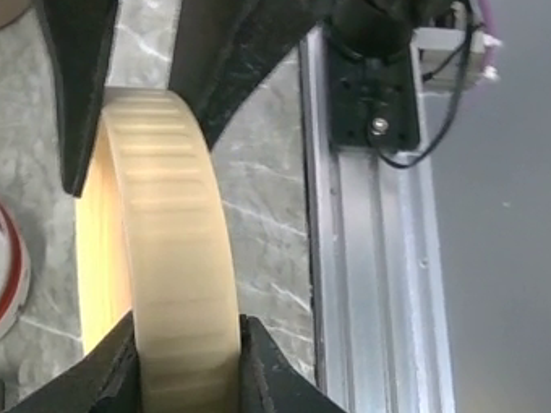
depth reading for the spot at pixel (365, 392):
16.6 inches
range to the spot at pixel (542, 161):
20.0 inches
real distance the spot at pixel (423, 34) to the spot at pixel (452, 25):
1.0 inches
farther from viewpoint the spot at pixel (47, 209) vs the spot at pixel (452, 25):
The spot at pixel (452, 25)
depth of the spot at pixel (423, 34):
20.1 inches
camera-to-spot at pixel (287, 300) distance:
17.1 inches
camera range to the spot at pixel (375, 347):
17.1 inches
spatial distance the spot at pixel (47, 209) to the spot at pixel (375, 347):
9.5 inches
